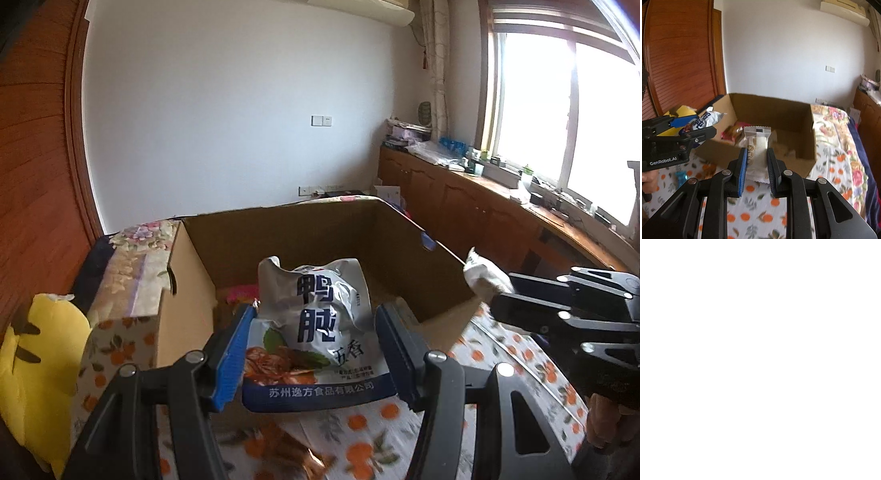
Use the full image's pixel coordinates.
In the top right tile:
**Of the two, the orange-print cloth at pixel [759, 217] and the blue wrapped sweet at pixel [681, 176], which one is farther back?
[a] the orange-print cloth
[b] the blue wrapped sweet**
b

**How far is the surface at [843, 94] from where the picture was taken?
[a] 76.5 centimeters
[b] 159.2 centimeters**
b

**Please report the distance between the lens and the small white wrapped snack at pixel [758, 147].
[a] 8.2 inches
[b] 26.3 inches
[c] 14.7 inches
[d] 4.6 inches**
d

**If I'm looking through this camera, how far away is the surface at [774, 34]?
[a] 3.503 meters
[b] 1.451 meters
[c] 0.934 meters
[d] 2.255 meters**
b

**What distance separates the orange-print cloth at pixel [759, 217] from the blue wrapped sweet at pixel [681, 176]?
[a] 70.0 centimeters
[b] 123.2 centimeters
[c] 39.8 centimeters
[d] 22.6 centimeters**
d

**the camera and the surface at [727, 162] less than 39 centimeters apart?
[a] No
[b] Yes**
b

